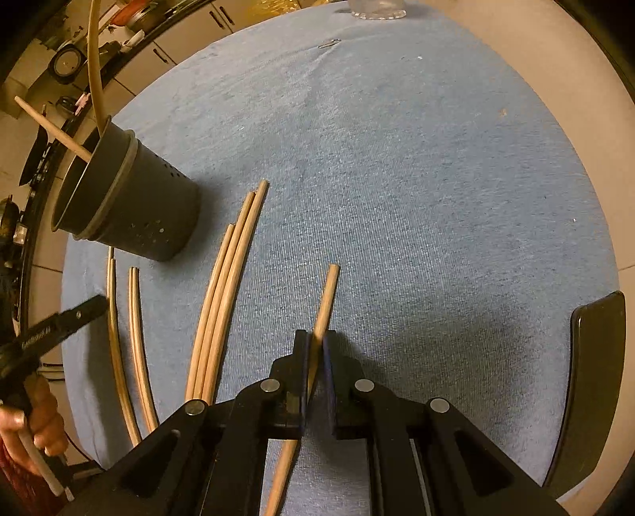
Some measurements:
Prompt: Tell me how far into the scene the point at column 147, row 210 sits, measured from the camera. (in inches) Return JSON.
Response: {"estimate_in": 5.7}

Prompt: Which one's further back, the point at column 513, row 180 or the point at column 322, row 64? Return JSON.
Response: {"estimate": "point at column 322, row 64"}

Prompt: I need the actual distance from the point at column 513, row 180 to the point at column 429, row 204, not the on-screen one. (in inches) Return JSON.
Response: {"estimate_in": 2.9}

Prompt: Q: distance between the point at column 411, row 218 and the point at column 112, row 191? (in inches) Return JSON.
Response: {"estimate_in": 7.5}

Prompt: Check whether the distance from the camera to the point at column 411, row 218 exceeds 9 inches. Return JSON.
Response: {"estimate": false}

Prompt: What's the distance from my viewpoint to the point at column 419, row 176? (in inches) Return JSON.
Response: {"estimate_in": 5.4}

